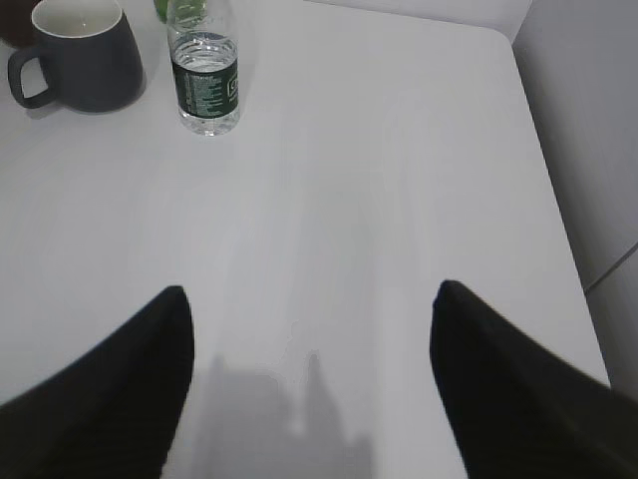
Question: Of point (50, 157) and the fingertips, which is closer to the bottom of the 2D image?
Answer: The fingertips are closer to the bottom edge than point (50, 157).

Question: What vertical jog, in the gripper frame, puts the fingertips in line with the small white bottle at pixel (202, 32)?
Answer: The TCP, moving up or down in the gripper's own frame to center on the small white bottle at pixel (202, 32), needs to go 4.8 cm up.

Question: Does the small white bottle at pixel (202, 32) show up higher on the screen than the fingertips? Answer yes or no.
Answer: Yes.

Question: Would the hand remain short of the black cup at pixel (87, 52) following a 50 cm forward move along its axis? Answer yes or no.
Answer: no

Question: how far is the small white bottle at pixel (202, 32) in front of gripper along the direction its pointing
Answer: Moving straight along its axis, the tool tip reaches the level of the small white bottle at pixel (202, 32) after 32.9 cm.

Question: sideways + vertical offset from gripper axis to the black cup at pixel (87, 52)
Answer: The lateral and vertical move bringing the gripper in line with the black cup at pixel (87, 52) is 18.7 cm left and 3.1 cm up.

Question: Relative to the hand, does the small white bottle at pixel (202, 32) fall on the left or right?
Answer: Aligning the TCP with the small white bottle at pixel (202, 32) requires a shift to the left.

